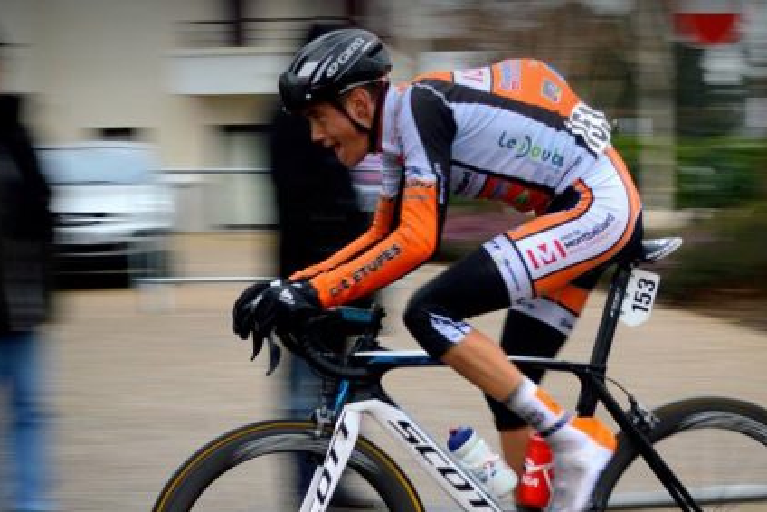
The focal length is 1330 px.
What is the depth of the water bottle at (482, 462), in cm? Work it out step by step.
Edges: (450, 430), (512, 493)
True size ≈ 27.8 cm
Size in pixels = √((512 - 450)² + (493 - 430)²) = 88 px
Distance from the camera = focal length × true size / size in pixels = 1330 × 27.8 / 88 = 420.2 cm
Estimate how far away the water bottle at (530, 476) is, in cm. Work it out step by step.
Edges: (543, 438), (525, 508)
True size ≈ 22.8 cm
Size in pixels = √((543 - 525)² + (508 - 438)²) = 72 px
Distance from the camera = focal length × true size / size in pixels = 1330 × 22.8 / 72 = 421.2 cm
